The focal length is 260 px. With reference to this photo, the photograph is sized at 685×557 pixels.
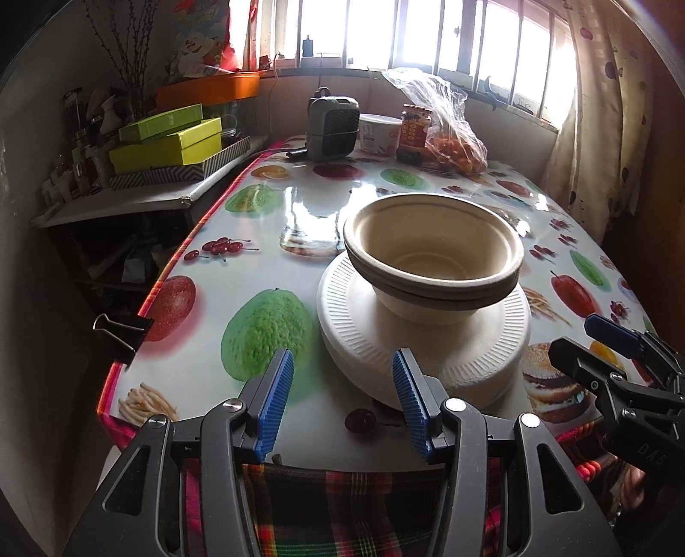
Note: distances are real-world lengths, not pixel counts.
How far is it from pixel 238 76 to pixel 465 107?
66.5 centimetres

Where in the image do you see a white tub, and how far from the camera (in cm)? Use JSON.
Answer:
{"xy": [379, 133], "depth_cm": 51.5}

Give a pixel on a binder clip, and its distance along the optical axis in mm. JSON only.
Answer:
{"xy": [122, 336], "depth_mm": 173}

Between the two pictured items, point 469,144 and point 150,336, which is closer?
point 150,336

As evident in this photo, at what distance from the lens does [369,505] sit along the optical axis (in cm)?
12.1

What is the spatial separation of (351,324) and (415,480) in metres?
0.117

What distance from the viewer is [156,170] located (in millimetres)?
411

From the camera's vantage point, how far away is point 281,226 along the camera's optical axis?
0.303m

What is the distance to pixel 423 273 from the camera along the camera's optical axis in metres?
0.211

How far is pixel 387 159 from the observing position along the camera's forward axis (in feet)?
1.742

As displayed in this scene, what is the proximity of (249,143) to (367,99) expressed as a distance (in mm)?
381

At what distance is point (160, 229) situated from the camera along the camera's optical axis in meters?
0.658

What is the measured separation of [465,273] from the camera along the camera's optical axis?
0.204m

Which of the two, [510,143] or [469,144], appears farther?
[510,143]

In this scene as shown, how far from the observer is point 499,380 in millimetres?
142

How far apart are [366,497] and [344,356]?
0.095m

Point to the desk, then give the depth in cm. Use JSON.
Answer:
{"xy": [317, 206], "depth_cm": 34.3}

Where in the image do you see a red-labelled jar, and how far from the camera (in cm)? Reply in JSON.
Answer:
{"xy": [414, 135], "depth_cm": 48.1}

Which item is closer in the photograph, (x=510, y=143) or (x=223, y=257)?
(x=223, y=257)

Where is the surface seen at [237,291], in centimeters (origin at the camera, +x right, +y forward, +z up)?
(-9.3, 22.5, -0.3)

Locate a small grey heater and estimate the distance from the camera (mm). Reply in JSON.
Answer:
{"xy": [332, 129], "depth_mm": 431}

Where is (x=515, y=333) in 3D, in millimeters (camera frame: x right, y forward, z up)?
(128, 161, -33)
